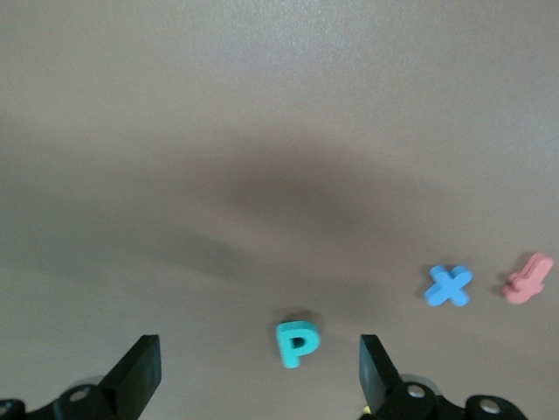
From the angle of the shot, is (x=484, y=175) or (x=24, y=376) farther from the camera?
(x=24, y=376)

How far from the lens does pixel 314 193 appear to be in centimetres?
18.6

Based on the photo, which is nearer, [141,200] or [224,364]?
[141,200]

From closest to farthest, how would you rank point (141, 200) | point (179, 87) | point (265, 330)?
point (179, 87) < point (141, 200) < point (265, 330)

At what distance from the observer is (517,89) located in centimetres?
16.9

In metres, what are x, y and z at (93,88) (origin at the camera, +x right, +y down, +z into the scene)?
(-0.093, -0.062, 0.166)

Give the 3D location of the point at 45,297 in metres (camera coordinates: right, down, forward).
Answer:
(-0.147, 0.052, 0.208)

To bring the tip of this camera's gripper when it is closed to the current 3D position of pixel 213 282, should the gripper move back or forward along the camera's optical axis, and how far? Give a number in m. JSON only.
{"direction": "forward", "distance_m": 0.042}

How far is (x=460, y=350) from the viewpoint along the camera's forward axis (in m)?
0.227

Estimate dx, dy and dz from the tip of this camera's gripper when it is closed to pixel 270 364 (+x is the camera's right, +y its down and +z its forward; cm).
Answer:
(0.2, 4.0, 6.5)

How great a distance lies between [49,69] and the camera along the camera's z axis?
6.40 inches

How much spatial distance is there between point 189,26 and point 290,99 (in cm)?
5.8

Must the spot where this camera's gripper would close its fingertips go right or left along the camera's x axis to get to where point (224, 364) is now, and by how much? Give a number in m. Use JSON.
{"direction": "left", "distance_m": 0.029}

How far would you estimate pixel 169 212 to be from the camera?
0.189 m

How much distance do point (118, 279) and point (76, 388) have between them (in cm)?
10.6

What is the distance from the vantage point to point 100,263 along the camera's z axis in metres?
0.201

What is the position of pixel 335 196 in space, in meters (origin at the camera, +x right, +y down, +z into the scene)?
(0.030, -0.010, 0.187)

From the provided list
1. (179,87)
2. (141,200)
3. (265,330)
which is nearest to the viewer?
(179,87)

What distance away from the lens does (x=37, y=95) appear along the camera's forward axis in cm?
16.7

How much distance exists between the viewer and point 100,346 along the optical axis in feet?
0.731

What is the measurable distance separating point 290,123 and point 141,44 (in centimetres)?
8.0

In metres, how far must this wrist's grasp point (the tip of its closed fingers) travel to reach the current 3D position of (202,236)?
0.068

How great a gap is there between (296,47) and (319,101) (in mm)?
27

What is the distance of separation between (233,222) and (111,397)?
102mm

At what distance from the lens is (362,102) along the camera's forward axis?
17.0cm

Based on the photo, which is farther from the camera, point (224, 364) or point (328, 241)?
point (224, 364)
